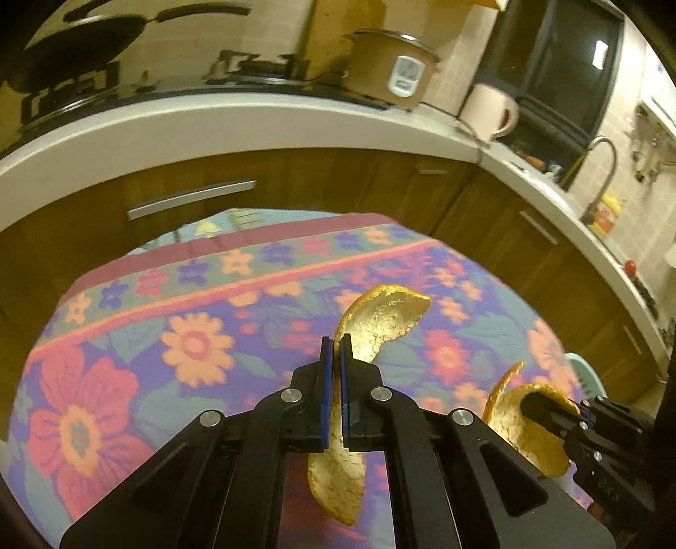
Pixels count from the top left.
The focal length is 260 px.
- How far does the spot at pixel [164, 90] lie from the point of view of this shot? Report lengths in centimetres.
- about 19.0 cm
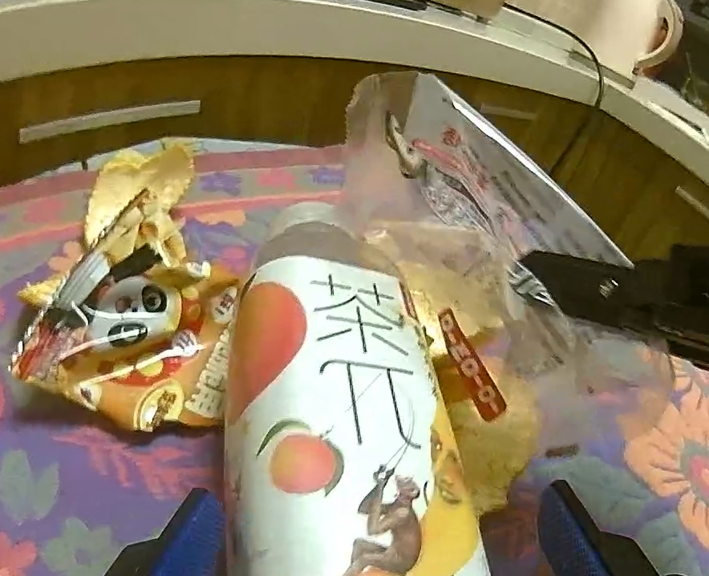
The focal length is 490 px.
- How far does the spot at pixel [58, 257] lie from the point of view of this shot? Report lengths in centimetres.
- about 22.5 cm
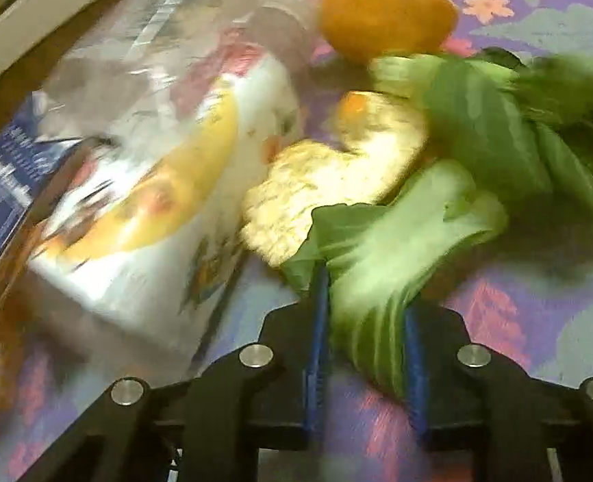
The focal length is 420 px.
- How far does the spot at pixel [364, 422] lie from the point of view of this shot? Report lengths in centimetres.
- about 12.2 cm
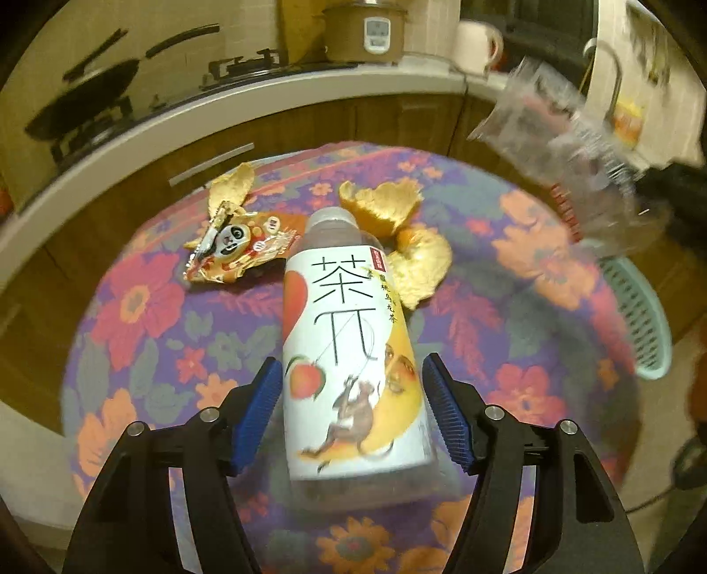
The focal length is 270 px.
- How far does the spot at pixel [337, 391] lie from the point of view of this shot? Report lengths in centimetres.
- about 9.3 cm
